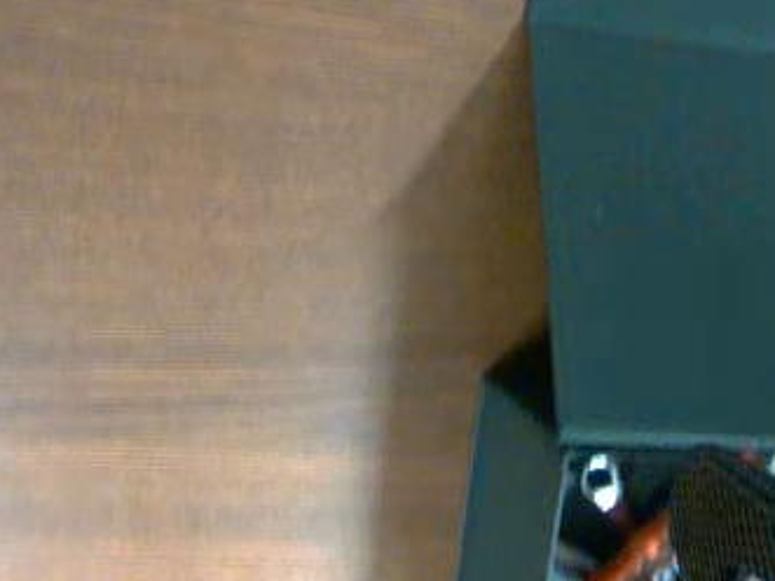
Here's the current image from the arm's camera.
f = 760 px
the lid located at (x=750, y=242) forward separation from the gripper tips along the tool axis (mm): 217
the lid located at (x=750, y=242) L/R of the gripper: right
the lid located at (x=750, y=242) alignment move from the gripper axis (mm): right: 186 and down: 79
